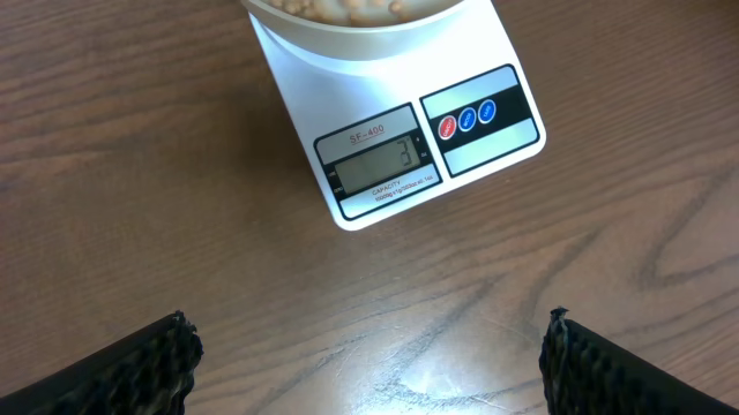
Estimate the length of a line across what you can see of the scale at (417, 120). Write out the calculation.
True size ~ 14.8 cm
Edge pixels: (296, 127), (507, 39)
Size in the image = sqrt((507 - 296)**2 + (127 - 39)**2) = 229 px
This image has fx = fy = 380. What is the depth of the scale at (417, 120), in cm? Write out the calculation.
Distance = focal length * true size / size in the image = 380 * 14.8 / 229 = 24.6 cm
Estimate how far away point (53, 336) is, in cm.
23.1
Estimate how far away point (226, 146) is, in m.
0.25
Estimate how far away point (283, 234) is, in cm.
24.5
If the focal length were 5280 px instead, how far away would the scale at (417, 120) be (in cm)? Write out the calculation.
Distance = focal length * true size / size in the image = 5280 * 14.8 / 229 = 341.2 cm
